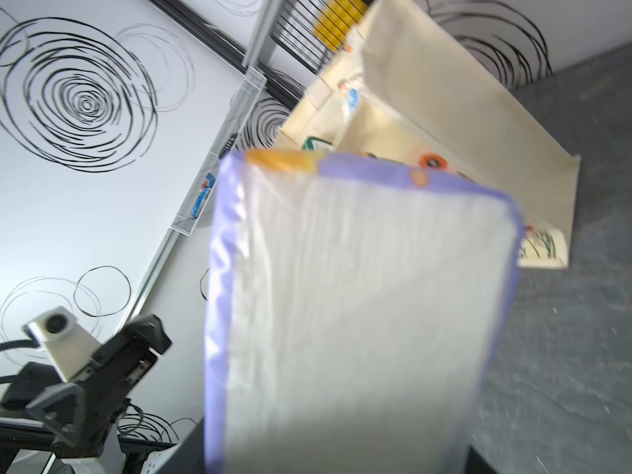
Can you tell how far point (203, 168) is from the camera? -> roughly 71.9 cm
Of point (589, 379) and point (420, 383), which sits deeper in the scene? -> point (589, 379)
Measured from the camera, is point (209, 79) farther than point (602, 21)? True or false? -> true
